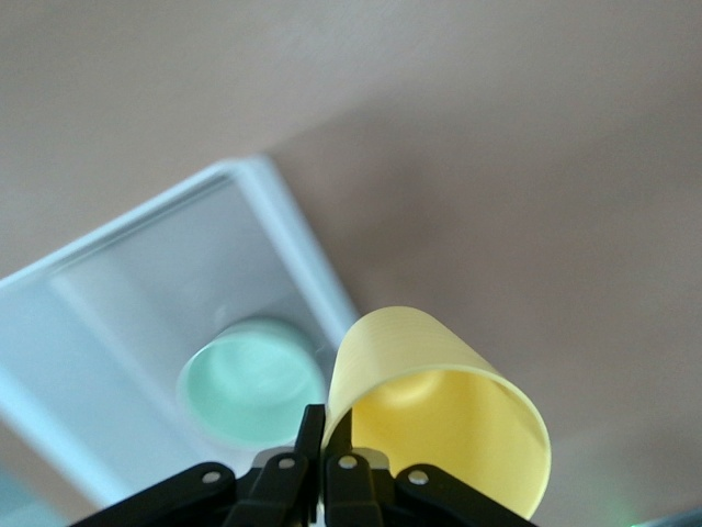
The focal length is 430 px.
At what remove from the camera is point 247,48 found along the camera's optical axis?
11.93 inches

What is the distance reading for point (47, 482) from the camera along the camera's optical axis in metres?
0.467

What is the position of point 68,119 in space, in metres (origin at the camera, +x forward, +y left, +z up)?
(0.318, 0.216, 0.113)

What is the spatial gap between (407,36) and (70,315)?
0.370 metres

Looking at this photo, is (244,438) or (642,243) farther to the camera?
(244,438)

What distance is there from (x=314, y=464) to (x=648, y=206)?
366 millimetres

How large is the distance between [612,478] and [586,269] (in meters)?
0.282

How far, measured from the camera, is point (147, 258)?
363mm

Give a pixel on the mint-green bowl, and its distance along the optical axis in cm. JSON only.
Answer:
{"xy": [247, 379], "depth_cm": 41.5}

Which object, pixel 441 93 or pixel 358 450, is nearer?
pixel 358 450

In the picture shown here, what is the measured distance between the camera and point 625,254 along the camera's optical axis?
37.4cm

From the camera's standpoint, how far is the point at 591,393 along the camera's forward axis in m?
0.437

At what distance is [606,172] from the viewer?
13.58 inches

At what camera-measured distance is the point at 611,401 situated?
1.451ft

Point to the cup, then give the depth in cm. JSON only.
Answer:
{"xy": [439, 407], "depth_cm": 21.0}

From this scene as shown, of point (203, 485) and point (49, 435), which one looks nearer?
point (203, 485)

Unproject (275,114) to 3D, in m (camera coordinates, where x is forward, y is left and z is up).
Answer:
(0.321, 0.059, 0.116)

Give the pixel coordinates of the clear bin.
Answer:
[291,235]

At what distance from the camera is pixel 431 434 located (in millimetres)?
198

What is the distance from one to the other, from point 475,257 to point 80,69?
0.339 m
